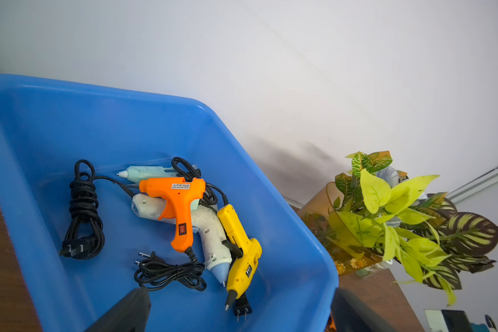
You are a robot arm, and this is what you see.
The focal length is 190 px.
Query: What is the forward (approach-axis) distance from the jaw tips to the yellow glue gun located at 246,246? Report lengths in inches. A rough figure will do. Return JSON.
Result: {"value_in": 7}
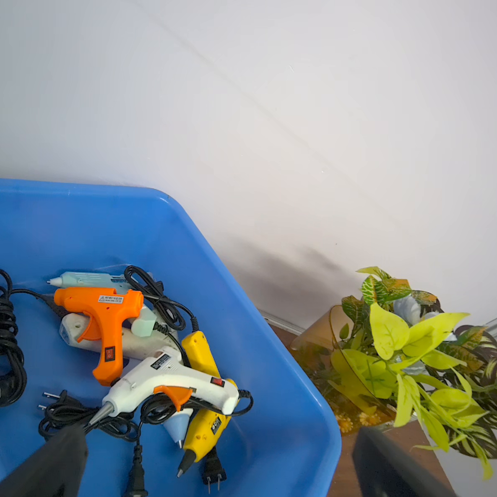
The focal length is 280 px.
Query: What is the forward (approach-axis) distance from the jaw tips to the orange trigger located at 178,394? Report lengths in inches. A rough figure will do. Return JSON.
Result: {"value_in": 5}
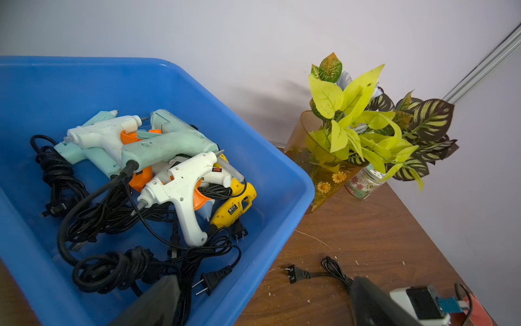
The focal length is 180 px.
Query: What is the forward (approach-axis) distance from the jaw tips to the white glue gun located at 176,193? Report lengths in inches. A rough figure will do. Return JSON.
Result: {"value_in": 6}
